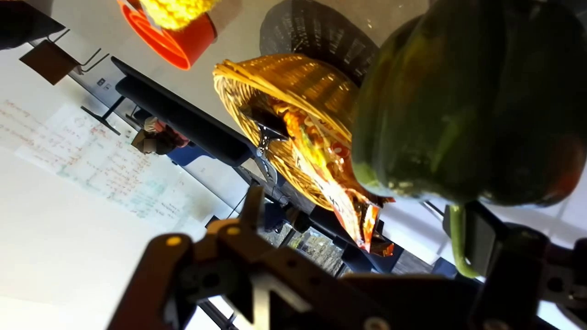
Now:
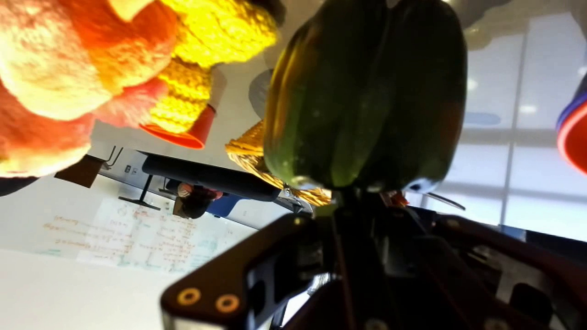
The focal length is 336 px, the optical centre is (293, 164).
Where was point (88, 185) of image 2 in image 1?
[53, 82]
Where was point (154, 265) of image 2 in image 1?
[94, 186]
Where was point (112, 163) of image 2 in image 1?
[87, 69]
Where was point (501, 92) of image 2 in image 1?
hidden
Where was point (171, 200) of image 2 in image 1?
[134, 130]
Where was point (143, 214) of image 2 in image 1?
[100, 133]
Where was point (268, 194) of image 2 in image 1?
[233, 158]
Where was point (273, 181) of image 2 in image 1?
[250, 133]
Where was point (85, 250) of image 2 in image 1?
[26, 147]
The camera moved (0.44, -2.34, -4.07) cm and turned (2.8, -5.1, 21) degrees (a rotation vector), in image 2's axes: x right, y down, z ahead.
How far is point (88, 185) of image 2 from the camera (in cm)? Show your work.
Same point in image 1: (53, 82)
Lens distortion: small
With the camera's turn undone = (53, 82) rotated by (-2.8, 5.1, -21) degrees = (87, 183)
Disparity in y = 183 - 185 = -2 px, too small to triangulate
Estimated depth ≈ 359.5 cm
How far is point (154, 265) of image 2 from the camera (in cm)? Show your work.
Same point in image 1: (94, 186)
Lens distortion: small
With the camera's turn undone = (94, 186) rotated by (-2.8, 5.1, -21) degrees = (153, 263)
Disparity in y = 263 - 265 = -2 px, too small to triangulate
Estimated depth ≈ 462.9 cm
